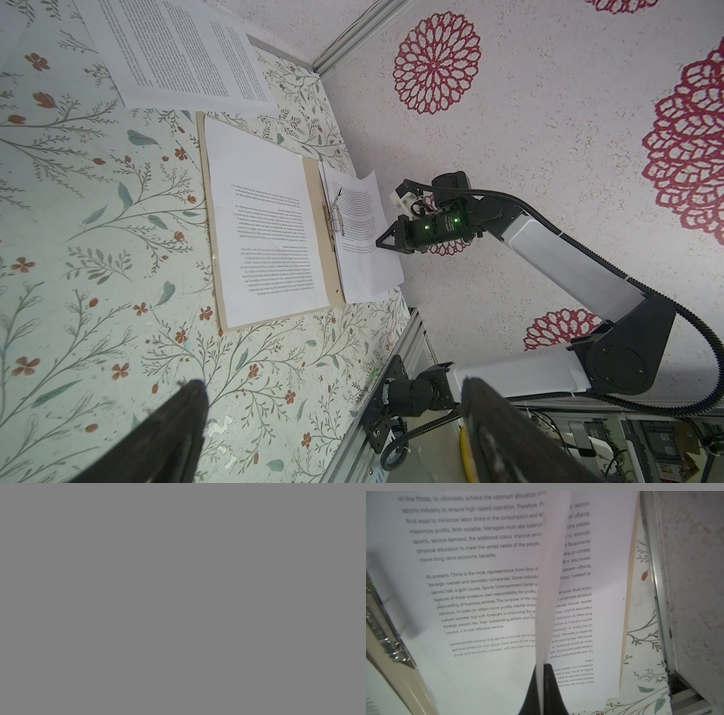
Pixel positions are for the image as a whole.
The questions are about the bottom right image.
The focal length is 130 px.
Query: What's the camera depth reading for the point at (432, 559)? Use inches.
Result: around 4.1 inches
Query: Q: distance between the point at (623, 676) and the point at (434, 654)? Use inches.
Result: around 8.9 inches
Query: How far into the scene is the point at (434, 654), counting from the camera? Use inches.
Result: around 5.2 inches
Query: The point at (623, 676) vs the point at (547, 688): is the first one nearer the camera?
Result: nope
Query: In the actual world, the point at (432, 559) is how far from the point at (537, 565)? Use inches.
Result: around 3.5 inches
Query: Say the depth of the point at (537, 565). Use inches.
Result: around 4.5 inches
